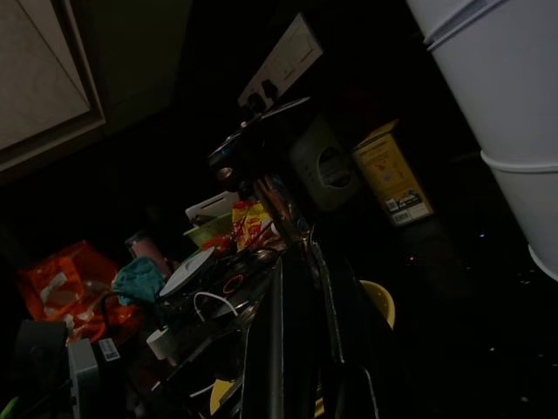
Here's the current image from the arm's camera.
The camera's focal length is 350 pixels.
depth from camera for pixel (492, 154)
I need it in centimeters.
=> Roughly 23.8 cm
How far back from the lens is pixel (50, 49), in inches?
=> Roughly 30.9 in
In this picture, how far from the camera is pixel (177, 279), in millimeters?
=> Roughly 1031 mm
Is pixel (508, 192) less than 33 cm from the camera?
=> Yep
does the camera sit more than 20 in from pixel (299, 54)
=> Yep
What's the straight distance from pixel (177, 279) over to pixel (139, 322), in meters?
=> Roughly 0.151 m
